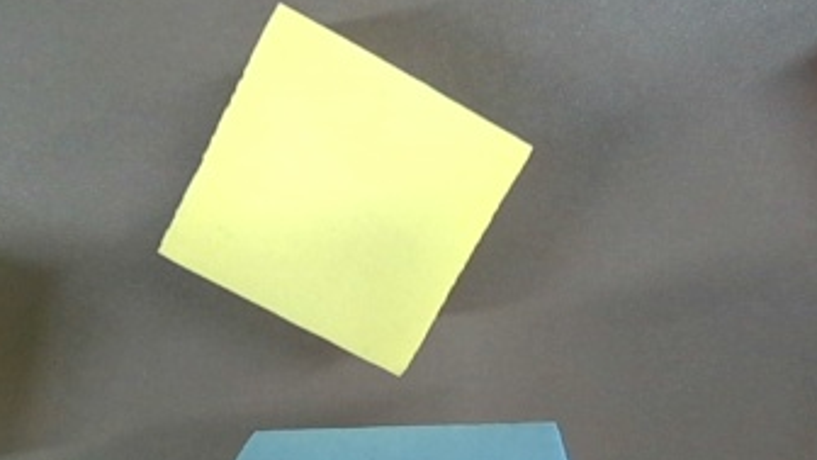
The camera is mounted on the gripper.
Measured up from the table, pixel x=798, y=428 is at 0.000 m.
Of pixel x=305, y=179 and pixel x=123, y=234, pixel x=305, y=179 is higher.
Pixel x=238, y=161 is 0.060 m above the table.
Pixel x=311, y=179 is 0.059 m above the table.
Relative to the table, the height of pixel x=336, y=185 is 0.059 m.
